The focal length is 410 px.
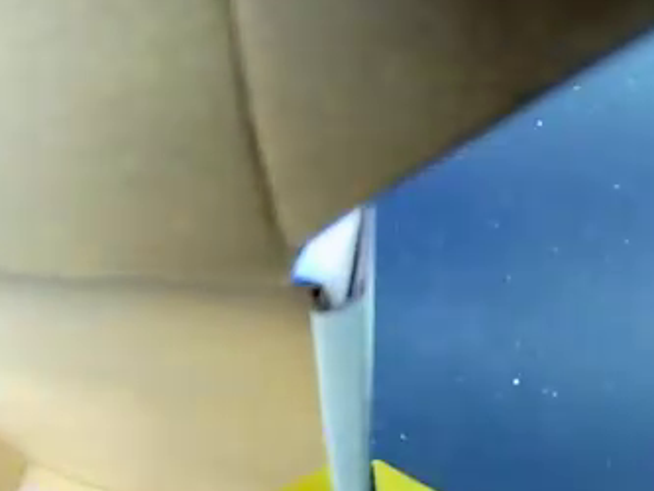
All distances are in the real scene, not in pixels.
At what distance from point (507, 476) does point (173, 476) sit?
5.62 inches

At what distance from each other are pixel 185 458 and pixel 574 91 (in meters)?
0.274

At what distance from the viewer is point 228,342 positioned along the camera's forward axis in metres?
0.097

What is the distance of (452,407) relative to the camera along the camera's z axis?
0.175 m

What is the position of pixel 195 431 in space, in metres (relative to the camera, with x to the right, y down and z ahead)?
(-0.042, 0.056, 0.114)

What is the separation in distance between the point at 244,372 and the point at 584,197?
18.3 cm

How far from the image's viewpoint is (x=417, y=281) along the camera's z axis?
0.208 m

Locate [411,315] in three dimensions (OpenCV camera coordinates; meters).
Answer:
(0.043, 0.035, 0.202)

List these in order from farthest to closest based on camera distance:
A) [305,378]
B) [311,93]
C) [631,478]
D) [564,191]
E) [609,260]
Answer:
[564,191] > [609,260] > [631,478] > [305,378] > [311,93]

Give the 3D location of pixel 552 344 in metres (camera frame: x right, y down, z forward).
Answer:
(0.103, 0.043, 0.164)

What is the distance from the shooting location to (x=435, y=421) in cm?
17.6

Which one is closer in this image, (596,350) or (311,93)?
(311,93)

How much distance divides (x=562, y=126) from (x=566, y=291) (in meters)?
0.098

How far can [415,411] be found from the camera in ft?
0.598

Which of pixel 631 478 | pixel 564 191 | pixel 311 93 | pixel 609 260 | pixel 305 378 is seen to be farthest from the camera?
pixel 564 191

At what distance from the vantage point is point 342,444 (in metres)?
0.058

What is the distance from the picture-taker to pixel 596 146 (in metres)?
0.188

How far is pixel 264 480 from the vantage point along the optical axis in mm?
119

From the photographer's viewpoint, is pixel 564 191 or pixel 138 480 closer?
pixel 138 480

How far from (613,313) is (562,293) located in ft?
0.090

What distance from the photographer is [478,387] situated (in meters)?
0.173

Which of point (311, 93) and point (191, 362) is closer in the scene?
point (311, 93)
